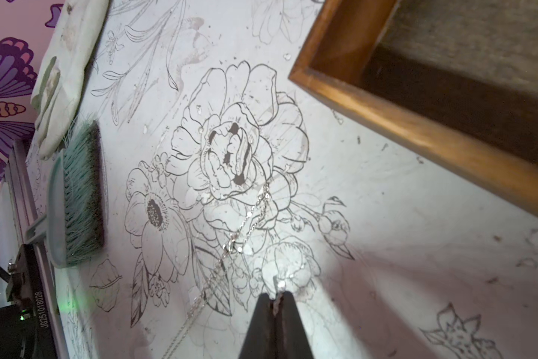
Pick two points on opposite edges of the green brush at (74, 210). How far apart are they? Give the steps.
True size ≈ 12.6 cm
Edges: (53, 264), (99, 153)
Size in pixels = sqrt((99 - 53)^2 + (264 - 153)^2) = 120 px
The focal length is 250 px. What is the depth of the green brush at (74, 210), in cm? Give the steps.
Distance from the camera = focal length * true size / size in pixels = 250 * 12.6 / 120 = 26.2 cm
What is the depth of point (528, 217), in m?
0.078
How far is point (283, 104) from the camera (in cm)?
13.4
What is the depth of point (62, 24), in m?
0.329
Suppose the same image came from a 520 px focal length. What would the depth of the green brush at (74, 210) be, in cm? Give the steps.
Distance from the camera = focal length * true size / size in pixels = 520 * 12.6 / 120 = 54.6 cm
